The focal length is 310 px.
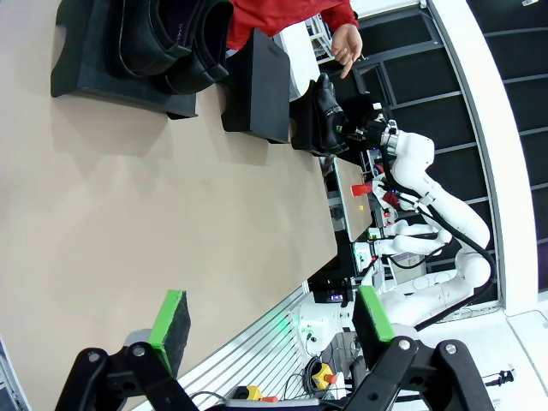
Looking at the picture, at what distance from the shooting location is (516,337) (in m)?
3.227

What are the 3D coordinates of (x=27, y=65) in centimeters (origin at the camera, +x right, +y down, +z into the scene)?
(-28.8, -17.6, 26.3)

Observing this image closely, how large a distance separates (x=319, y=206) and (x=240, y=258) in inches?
28.93

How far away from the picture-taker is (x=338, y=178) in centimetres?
203.2

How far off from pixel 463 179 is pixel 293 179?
4.386m

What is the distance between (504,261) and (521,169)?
1465 millimetres

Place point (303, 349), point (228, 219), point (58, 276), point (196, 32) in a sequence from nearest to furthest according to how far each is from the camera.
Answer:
point (58, 276) < point (196, 32) < point (228, 219) < point (303, 349)

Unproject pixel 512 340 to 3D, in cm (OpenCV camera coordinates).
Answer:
(356.7, 186.3, 321.5)

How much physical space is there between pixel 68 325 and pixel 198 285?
252 mm

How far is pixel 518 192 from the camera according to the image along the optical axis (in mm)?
3662

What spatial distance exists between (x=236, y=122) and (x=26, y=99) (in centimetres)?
42.3

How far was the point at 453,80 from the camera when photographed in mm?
4054

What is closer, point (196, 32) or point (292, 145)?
point (196, 32)

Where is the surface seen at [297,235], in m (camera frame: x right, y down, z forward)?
(0.103, 0.077, 1.043)

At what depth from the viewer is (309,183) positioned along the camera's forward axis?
1.247 metres

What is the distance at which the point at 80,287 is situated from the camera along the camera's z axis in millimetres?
301

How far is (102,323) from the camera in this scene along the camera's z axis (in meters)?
0.316

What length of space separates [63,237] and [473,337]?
17.084 feet

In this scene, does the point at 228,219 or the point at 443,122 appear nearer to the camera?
the point at 228,219

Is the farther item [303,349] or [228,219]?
[303,349]

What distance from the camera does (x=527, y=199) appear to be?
3.601 meters

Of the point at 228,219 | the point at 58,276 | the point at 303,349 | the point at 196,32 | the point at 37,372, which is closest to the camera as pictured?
the point at 37,372

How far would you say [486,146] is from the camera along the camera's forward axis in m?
3.820
